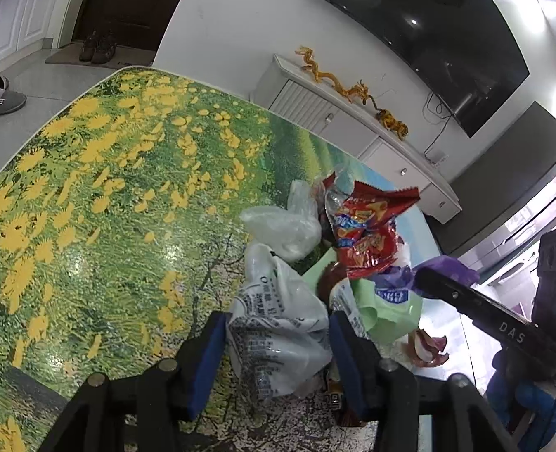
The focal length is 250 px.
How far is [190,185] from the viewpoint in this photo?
188mm

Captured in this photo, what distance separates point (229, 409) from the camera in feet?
0.342

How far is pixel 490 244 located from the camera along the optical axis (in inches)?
63.22

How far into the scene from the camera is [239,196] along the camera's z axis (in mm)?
208

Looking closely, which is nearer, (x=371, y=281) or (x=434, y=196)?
(x=371, y=281)

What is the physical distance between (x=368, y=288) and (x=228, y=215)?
115mm

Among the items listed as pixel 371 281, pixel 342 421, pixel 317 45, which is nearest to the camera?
pixel 342 421

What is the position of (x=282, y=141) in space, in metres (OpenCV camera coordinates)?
(0.006, -0.107, 0.310)

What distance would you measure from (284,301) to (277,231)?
0.167ft

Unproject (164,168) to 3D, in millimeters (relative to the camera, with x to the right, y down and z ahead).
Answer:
(-90, -47, 184)

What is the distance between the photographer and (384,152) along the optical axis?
1310mm

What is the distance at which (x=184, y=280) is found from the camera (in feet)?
0.457

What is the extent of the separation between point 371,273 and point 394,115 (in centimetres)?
161.0

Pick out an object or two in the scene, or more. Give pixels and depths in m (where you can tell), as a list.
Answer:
- crumpled white printed plastic bag (278, 343): 0.104 m
- clear bag (282, 228)
- red snack bag (365, 228): 0.174 m
- green wrapper (386, 310): 0.157 m

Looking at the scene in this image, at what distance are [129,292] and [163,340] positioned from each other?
0.032 metres

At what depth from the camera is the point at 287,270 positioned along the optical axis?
0.129 m

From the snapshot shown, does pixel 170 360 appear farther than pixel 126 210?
No

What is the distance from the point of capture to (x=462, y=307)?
0.455 feet
